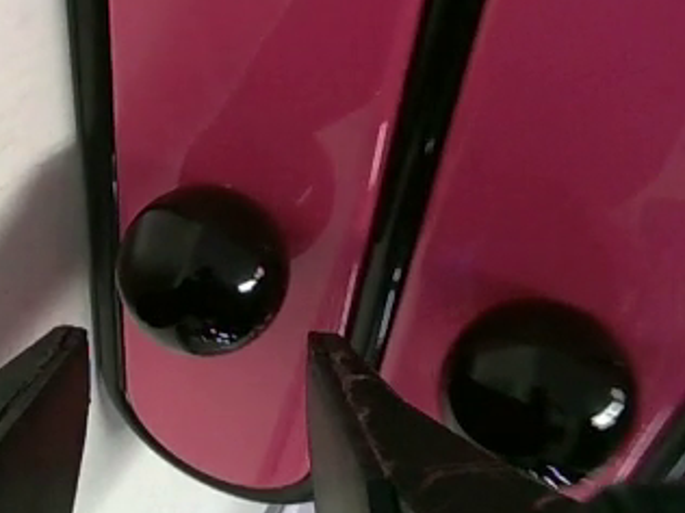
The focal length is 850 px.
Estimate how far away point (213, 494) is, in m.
0.41
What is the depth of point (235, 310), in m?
0.15
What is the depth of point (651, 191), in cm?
11.7
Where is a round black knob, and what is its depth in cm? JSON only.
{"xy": [202, 258], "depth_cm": 14.7}
